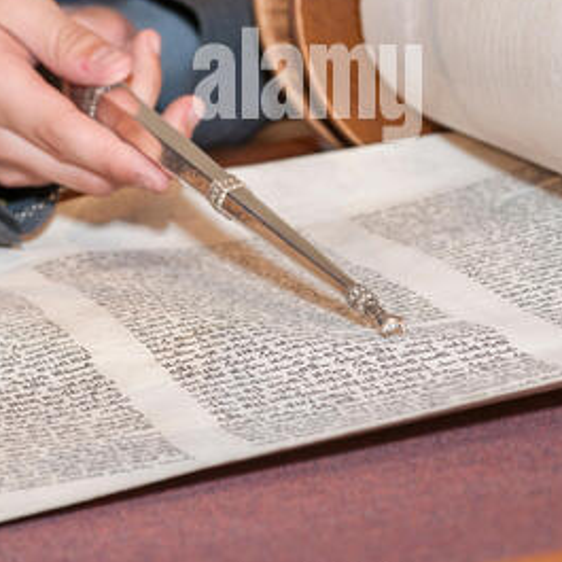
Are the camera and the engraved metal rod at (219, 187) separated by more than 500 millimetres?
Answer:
Yes
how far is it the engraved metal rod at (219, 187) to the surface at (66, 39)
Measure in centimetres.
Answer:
Around 12 centimetres
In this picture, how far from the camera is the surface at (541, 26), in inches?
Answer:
Around 33 inches
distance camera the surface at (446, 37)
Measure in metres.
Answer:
Around 0.93 metres
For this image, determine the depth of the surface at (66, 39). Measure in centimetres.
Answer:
Around 89 centimetres
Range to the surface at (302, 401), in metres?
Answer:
Around 0.74 metres
